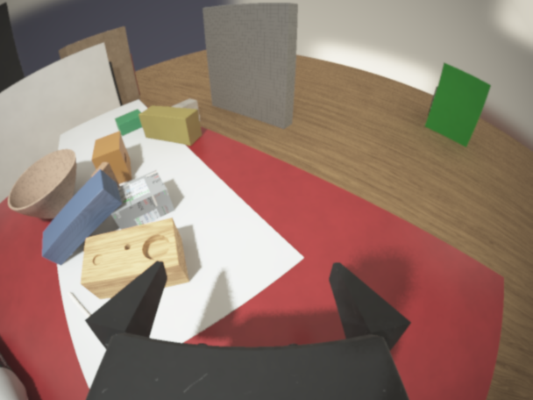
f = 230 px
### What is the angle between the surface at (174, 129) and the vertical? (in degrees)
0°.

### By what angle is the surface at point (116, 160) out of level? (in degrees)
90°.

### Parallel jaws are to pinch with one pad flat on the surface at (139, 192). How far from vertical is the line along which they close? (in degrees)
0°.

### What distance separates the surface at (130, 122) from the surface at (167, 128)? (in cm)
12.6 cm.

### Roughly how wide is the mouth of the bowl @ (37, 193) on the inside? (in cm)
13.3 cm.

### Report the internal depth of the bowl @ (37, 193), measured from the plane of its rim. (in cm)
6.1 cm.

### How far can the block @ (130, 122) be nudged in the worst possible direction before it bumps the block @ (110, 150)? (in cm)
10.5 cm.

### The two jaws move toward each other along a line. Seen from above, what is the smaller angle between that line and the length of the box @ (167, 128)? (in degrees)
22°.

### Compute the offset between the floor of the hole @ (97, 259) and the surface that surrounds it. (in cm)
0.3 cm.

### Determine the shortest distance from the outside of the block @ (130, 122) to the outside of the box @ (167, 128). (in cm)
4.0 cm.

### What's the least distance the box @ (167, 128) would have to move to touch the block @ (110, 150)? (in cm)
6.6 cm.

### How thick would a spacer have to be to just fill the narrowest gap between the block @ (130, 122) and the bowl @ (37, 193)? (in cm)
14.0 cm.

